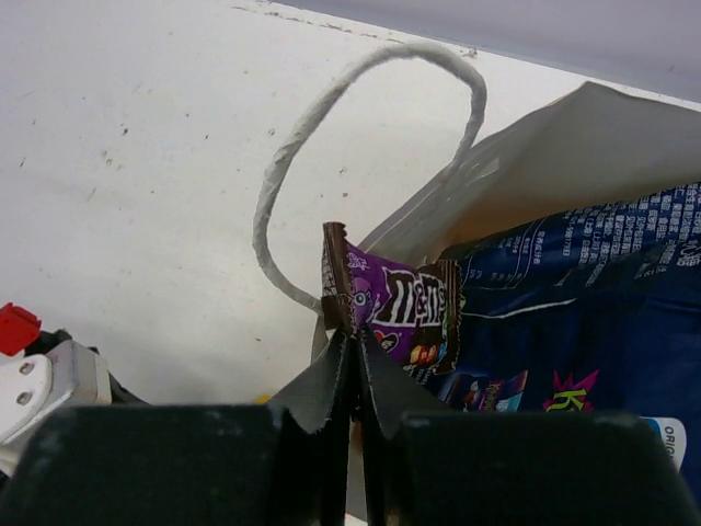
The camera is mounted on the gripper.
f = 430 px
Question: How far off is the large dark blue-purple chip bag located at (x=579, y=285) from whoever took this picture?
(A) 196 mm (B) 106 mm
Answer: A

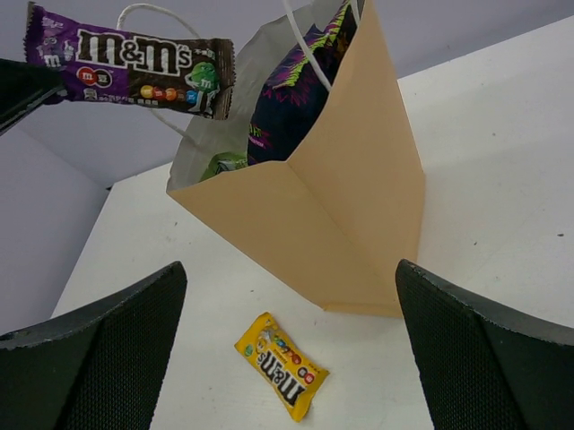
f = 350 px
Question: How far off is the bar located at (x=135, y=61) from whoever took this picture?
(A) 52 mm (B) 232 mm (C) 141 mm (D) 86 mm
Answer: B

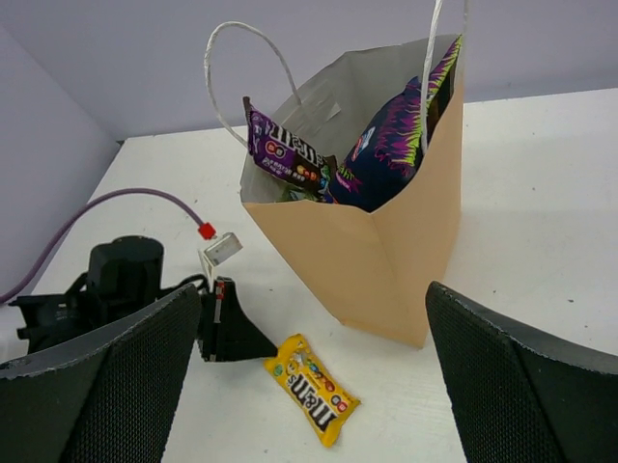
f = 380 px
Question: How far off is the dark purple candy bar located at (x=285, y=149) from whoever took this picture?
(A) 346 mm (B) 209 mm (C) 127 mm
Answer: A

